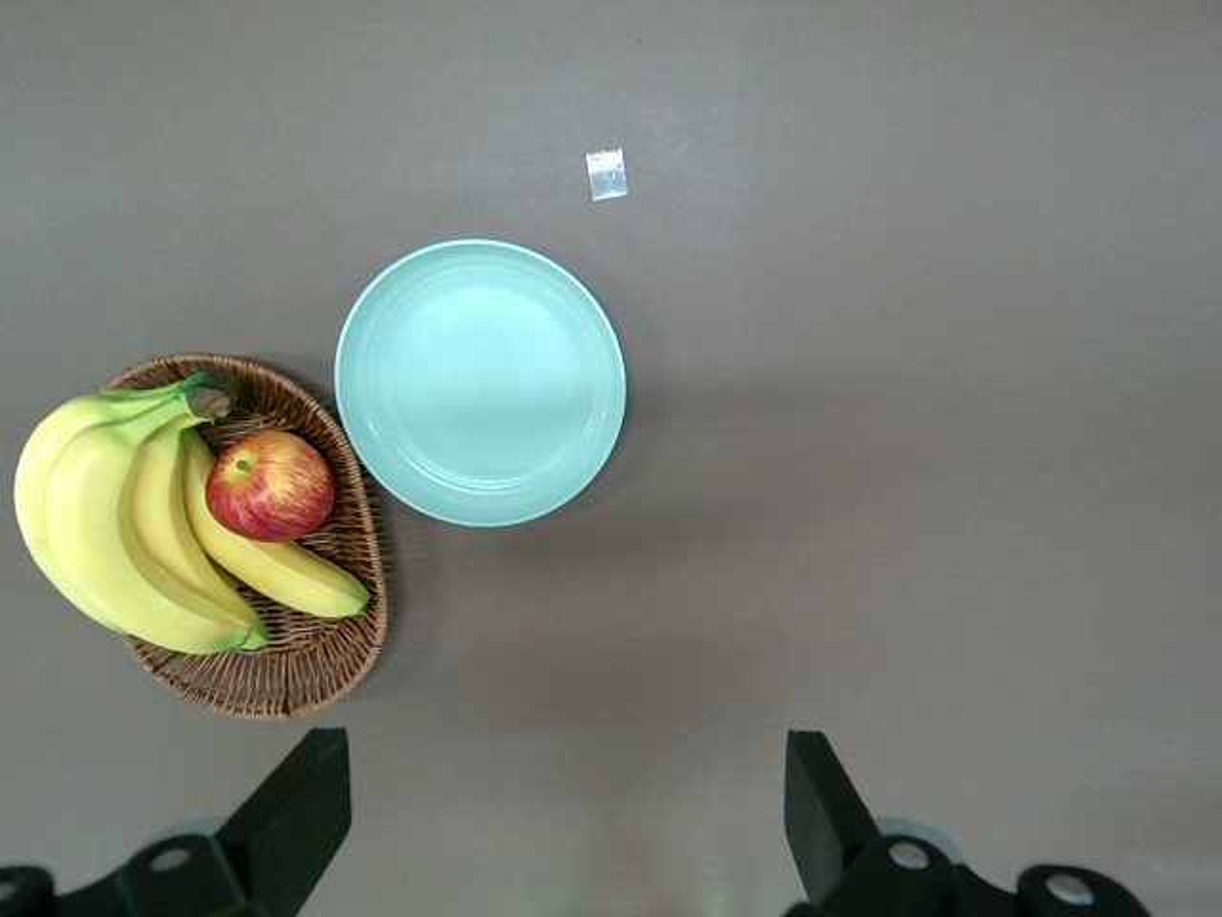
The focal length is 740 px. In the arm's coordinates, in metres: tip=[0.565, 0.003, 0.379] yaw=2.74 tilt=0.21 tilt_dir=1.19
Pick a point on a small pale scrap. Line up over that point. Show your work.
Small pale scrap: at (608, 180)
Going straight down, the gripper lands at: (598, 398)
Error right in the picture ≈ 0.009 m
Error up in the picture ≈ 0.144 m
Picture right, in the arm's axes = (cos(yaw), sin(yaw)) = (cos(2.74), sin(2.74)) = (-0.920, 0.391)
Picture up, in the arm's axes = (-sin(yaw), cos(yaw)) = (-0.391, -0.920)
Move = error right × picture right + error up × picture up = 0.009 × (-0.920, 0.391) + 0.144 × (-0.391, -0.920) = (-0.065, -0.129) m
Goal = tip + move = (0.565, 0.003) + (-0.065, -0.129) = (0.500, -0.126) m
Distance to move = √((-0.065)² + (-0.129)²) = 0.144 m
Lined up already (within 0.02 m)? 0.144 ≥ 0.02, so no
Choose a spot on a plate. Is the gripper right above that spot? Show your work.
Plate: at (482, 386)
Going straight down, the gripper lands at: (598, 398)
Error right in the picture ≈ -0.083 m
Error up in the picture ≈ 0.008 m
Picture right, in the arm's axes = (cos(yaw), sin(yaw)) = (cos(2.74), sin(2.74)) = (-0.920, 0.391)
Picture up, in the arm's axes = (-sin(yaw), cos(yaw)) = (-0.391, -0.920)
Move = error right × picture right + error up × picture up = -0.083 × (-0.920, 0.391) + 0.008 × (-0.391, -0.920) = (0.073, -0.040) m
Goal = tip + move = (0.565, 0.003) + (0.073, -0.040) = (0.638, -0.037) m
Distance to move = √(0.073² + (-0.040)²) = 0.083 m
Lined up (within 0.02 m)? 0.083 ≥ 0.02, so no
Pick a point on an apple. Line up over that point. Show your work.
Apple: at (270, 488)
Going straight down, the gripper lands at: (598, 398)
Error right in the picture ≈ -0.214 m
Error up in the picture ≈ -0.043 m
Picture right, in the arm's axes = (cos(yaw), sin(yaw)) = (cos(2.74), sin(2.74)) = (-0.920, 0.391)
Picture up, in the arm's axes = (-sin(yaw), cos(yaw)) = (-0.391, -0.920)
Move = error right × picture right + error up × picture up = -0.214 × (-0.920, 0.391) + (-0.043) × (-0.391, -0.920) = (0.214, -0.044) m
Goal = tip + move = (0.565, 0.003) + (0.214, -0.044) = (0.779, -0.041) m
Distance to move = √(0.214² + (-0.044)²) = 0.218 m
Lined up already (within 0.02 m)? 0.218 ≥ 0.02, so no
